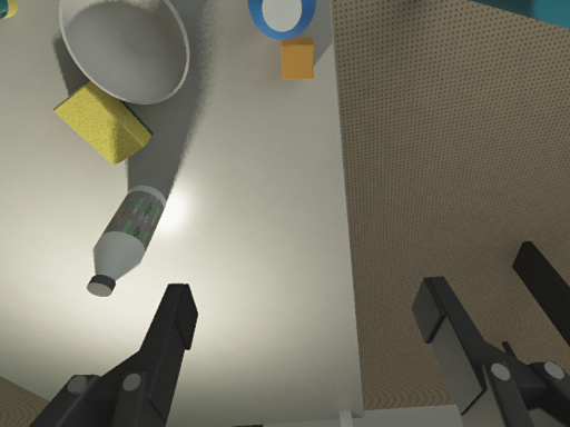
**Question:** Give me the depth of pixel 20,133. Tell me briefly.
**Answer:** It's roughly 44.7 cm from the lens.

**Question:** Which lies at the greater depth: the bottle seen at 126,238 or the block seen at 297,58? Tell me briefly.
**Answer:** The bottle.

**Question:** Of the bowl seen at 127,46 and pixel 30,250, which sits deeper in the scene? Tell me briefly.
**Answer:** pixel 30,250

